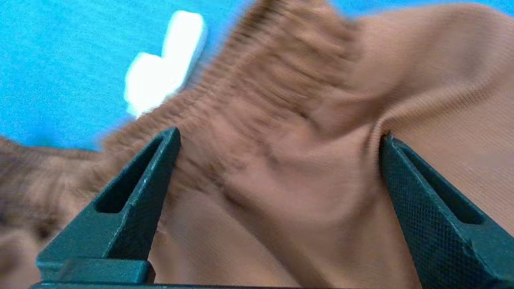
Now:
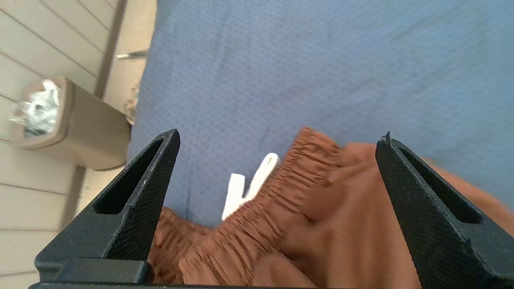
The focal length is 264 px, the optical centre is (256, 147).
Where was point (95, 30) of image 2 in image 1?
out of view
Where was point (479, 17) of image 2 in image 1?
out of view
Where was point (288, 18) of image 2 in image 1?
out of view
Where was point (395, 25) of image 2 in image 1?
out of view
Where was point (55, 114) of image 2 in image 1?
out of view
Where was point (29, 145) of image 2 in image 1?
out of view
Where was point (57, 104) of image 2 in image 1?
out of view
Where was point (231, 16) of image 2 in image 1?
out of view
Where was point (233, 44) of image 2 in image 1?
out of view
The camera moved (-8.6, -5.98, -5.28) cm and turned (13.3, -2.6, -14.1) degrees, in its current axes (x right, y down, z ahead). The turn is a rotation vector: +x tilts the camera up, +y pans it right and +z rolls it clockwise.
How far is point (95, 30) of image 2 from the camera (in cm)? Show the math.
Match in image 1: out of view, so can't triangulate
Depth by eye ≈ 128.8 cm
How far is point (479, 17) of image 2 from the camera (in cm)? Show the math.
Match in image 1: out of view, so can't triangulate
Depth by eye ≈ 30.1 cm
